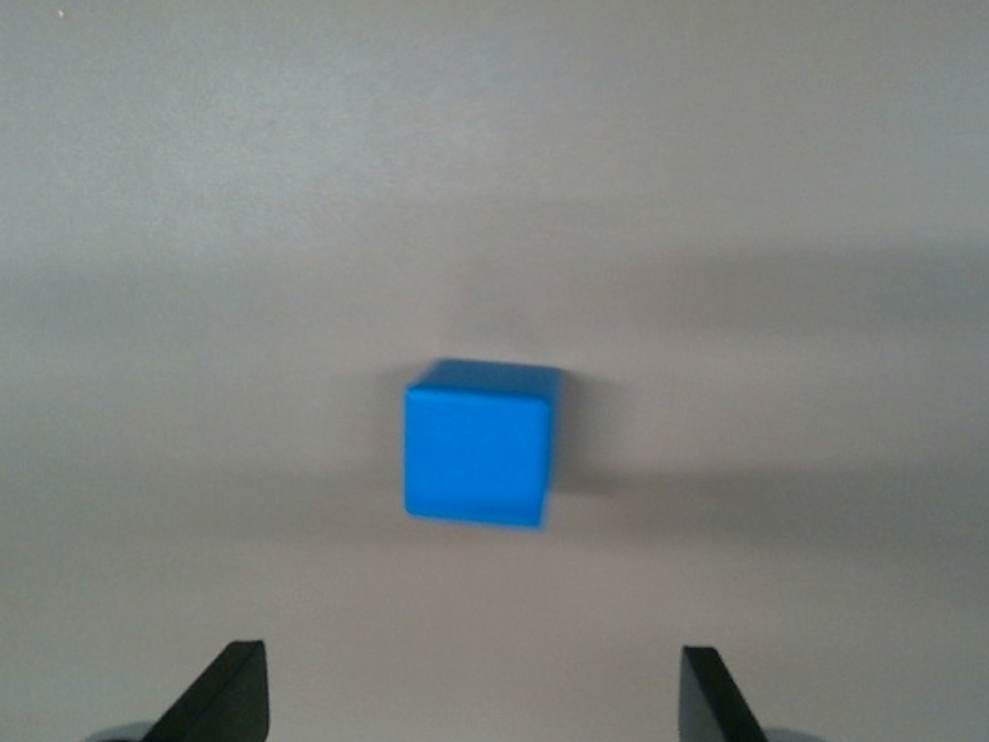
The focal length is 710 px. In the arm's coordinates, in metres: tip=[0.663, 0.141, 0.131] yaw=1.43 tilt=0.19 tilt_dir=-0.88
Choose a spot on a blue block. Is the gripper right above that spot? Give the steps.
Blue block: pixel (479, 418)
Going straight down, the gripper lands at: (523, 521)
Error right in the image ≈ -0.014 m
Error up in the image ≈ 0.036 m
Image right, in the arm's axes = (cos(yaw), sin(yaw)) = (cos(1.43), sin(1.43)) = (0.140, 0.990)
Image up, in the arm's axes = (-sin(yaw), cos(yaw)) = (-0.990, 0.140)
Move = error right · image right + error up · image up = -0.014 · (0.140, 0.990) + 0.036 · (-0.990, 0.140) = (-0.038, -0.009) m
Target = tip + move = (0.663, 0.141) + (-0.038, -0.009) = (0.625, 0.132) m
Distance to move = √((-0.038)² + (-0.009)²) = 0.039 m
Lined up (within 0.02 m)? 0.039 ≥ 0.02, so no
